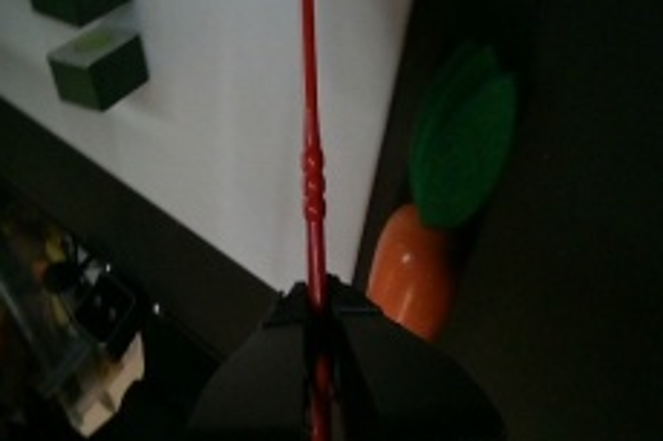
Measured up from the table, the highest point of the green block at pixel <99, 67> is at 4cm.
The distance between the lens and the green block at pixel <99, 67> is 23cm.
